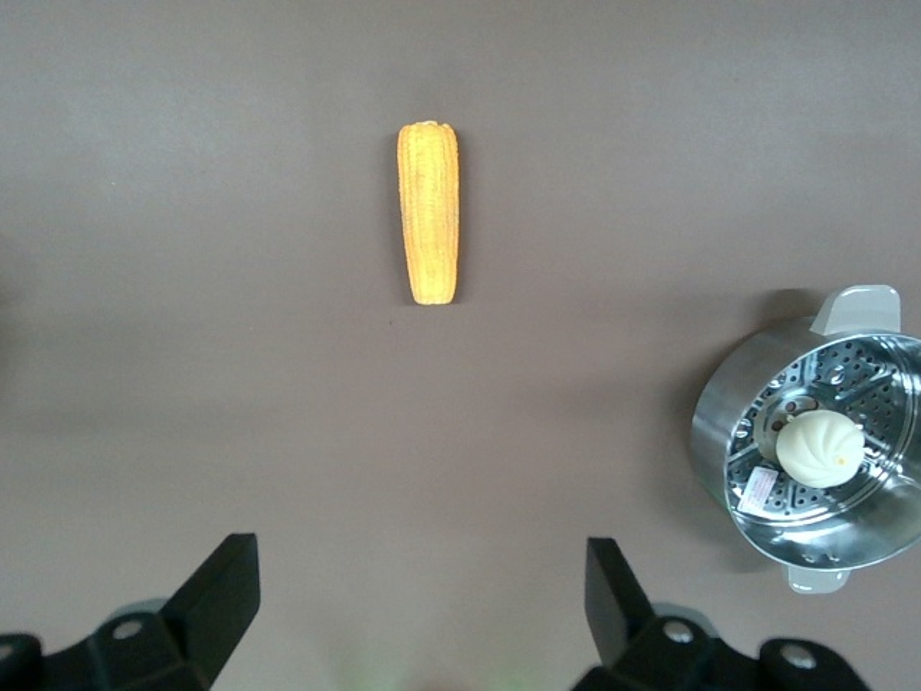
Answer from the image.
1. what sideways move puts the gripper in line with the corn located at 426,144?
Left: 0.7 in.
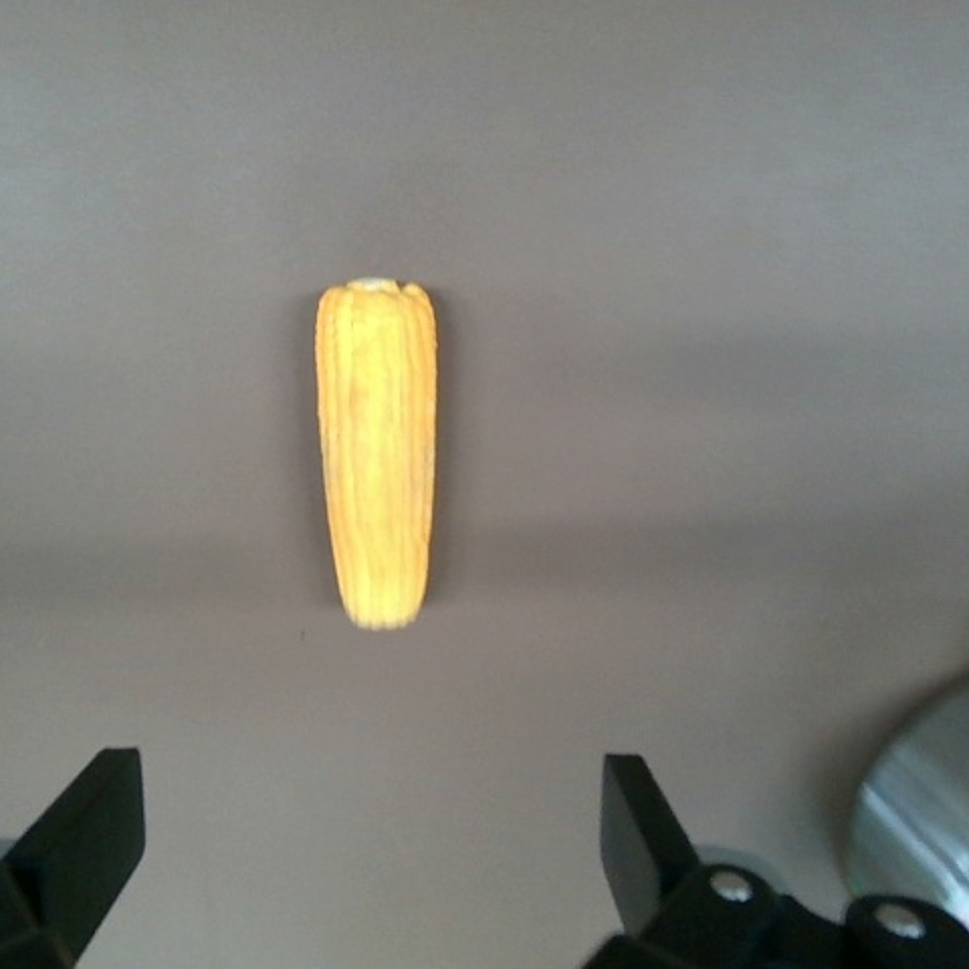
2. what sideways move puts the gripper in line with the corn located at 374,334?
Left: 0.4 in.
